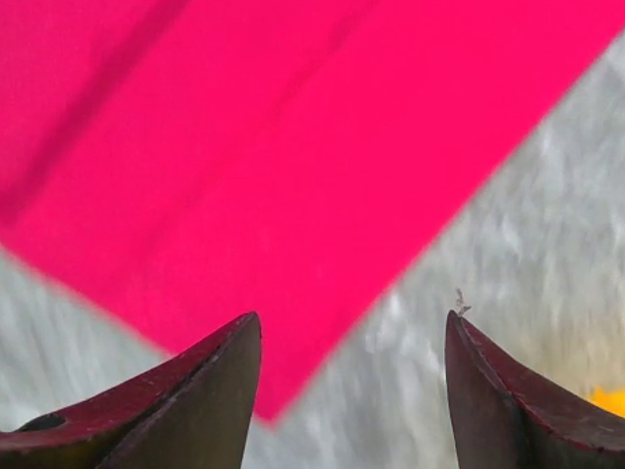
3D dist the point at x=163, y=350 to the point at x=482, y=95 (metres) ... 0.188
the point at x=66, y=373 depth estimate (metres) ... 0.256
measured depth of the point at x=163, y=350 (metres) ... 0.256
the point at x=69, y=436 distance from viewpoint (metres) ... 0.070
